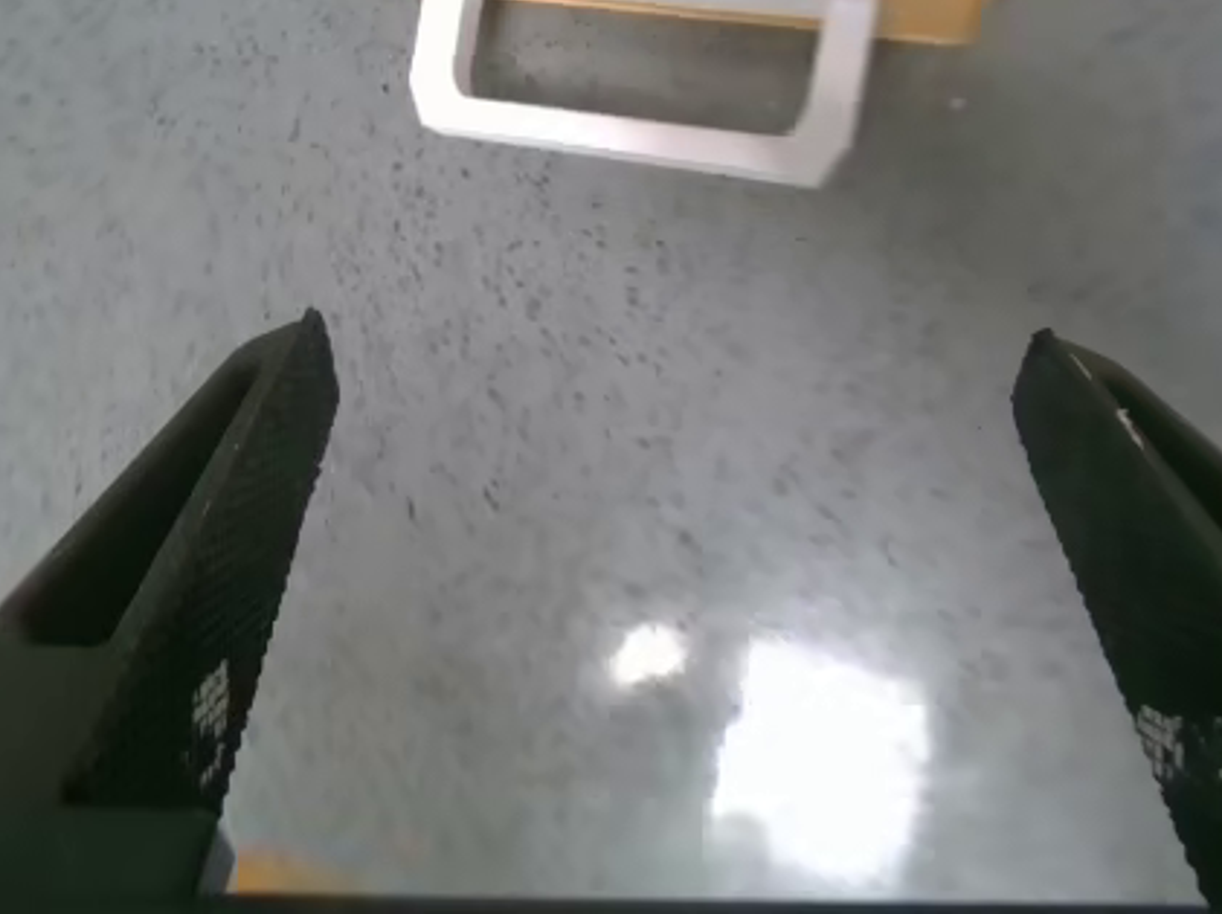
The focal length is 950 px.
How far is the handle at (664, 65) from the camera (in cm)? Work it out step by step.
Actual size ≈ 14.3 cm
Edge pixels: (415, 42), (860, 84)
Size in pixels = √((860 − 415)² + (84 − 42)²) = 447 px
Distance from the camera = focal length × actual size / size in pixels = 950 × 14.3 / 447 = 30.4 cm
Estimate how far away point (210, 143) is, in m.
0.380
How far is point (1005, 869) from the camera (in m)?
0.309
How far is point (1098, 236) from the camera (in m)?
0.297
